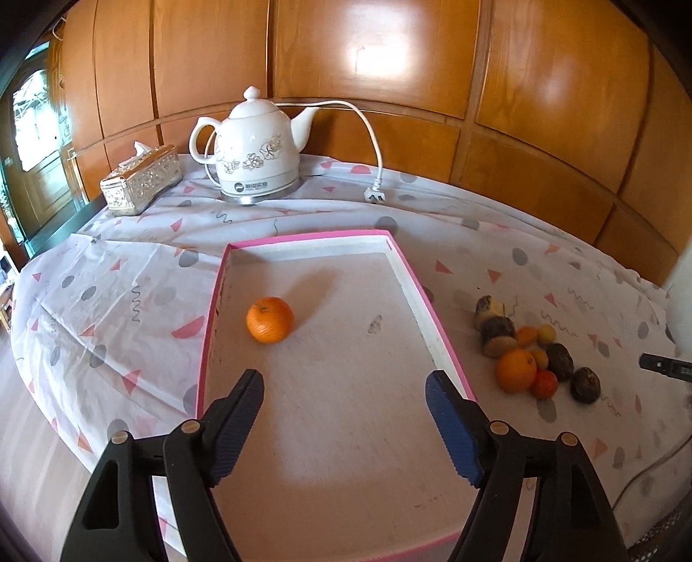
If tape were laid horizontally from the left edge of the picture, which would it reach only using more tape, the white kettle located at x=258, y=145 or the yellowish fruit located at x=546, y=332?
A) the white kettle
B) the yellowish fruit
B
If air were blown at the tissue box located at x=130, y=188 from the photo's middle outward, which way would the tissue box located at x=130, y=188 be pushed, right or left?
A) right
B) left
B
Once the photo is flipped left to right, which side of the frame holds the yellowish fruit located at x=546, y=332, left or right?
A) right
B) left
B
Starting a slow downward pan at the top of the picture, which would a viewer see before the other: the top orange located at x=270, y=317 or the white kettle located at x=258, y=145?
A) the white kettle
B) the top orange
A
